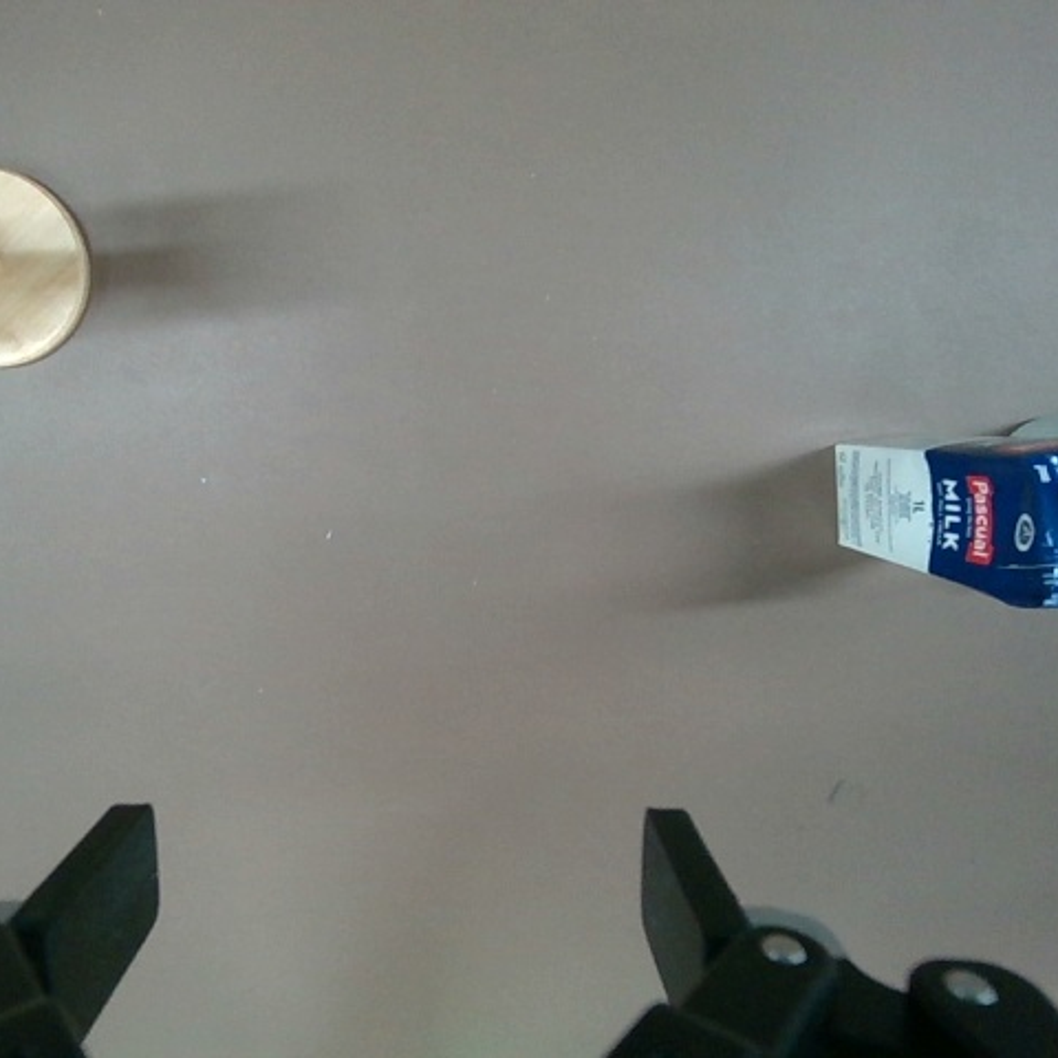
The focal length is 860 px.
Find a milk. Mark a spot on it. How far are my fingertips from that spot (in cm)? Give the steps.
Where the fingertips would meet: at (398, 861), depth ≈ 16.4 cm
Milk: at (995, 512), depth ≈ 42.4 cm
Ahead = object depth − fingertip depth = 42.4 − 16.4 = 26.0 cm
Right of the fingertips ≈ 28.2 cm
Down from the fingertips ≈ -7.5 cm
Straight-line distance = √(ahead² + right² + down²) = √(26.0² + 28.2² + (-7.5)²) = 39.1 cm
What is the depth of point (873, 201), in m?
0.557
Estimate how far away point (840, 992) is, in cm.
10.1
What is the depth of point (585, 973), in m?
0.639
